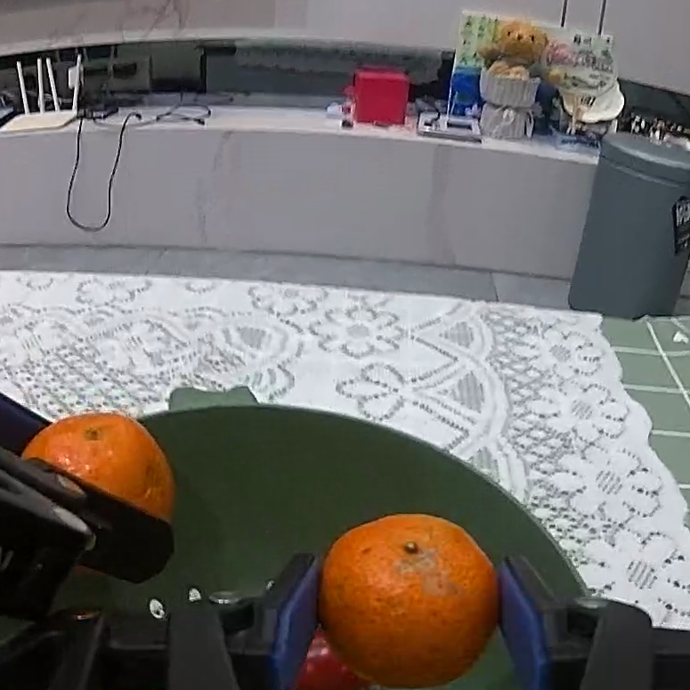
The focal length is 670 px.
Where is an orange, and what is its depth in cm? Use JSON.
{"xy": [409, 598], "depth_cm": 12.2}
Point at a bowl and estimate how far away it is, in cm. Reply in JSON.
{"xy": [275, 482], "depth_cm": 24.3}
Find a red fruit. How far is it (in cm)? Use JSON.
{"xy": [324, 683], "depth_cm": 21.0}
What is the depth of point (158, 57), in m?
1.499
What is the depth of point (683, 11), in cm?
141.3
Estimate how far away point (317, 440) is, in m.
0.236
